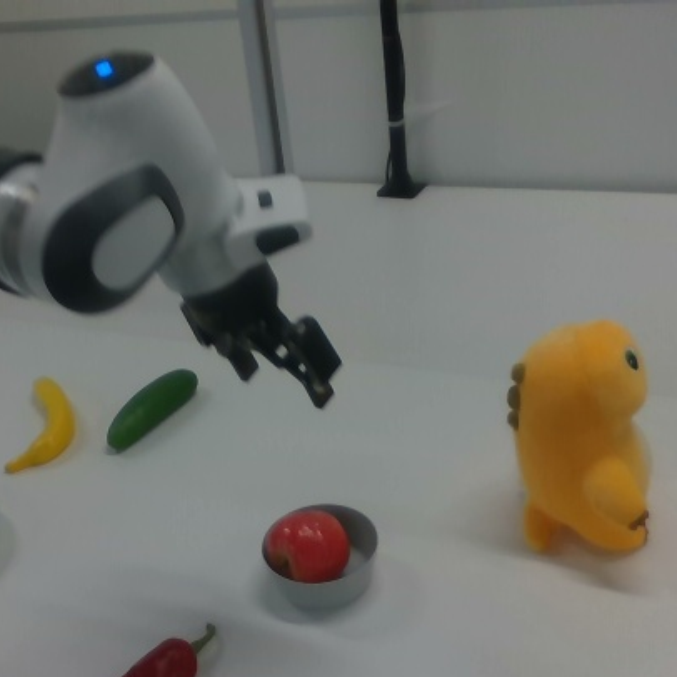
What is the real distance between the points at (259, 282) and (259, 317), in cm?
2.9
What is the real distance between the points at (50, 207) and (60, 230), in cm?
1.7
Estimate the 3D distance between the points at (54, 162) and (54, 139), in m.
0.017
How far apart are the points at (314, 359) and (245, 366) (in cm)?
13.0
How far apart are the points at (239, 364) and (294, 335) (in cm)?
13.4
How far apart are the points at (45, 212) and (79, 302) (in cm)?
6.3
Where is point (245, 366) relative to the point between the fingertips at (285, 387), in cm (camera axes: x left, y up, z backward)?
3.6, 2.0, -1.8
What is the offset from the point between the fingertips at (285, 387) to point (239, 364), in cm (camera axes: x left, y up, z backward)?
4.2, 2.1, -1.0
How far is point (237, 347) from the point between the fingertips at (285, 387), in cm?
5.7
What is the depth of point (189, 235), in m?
0.728
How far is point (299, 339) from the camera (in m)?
0.798
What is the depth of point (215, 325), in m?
0.805
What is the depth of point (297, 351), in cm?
80.7
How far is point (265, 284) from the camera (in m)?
0.799
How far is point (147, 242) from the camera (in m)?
0.673
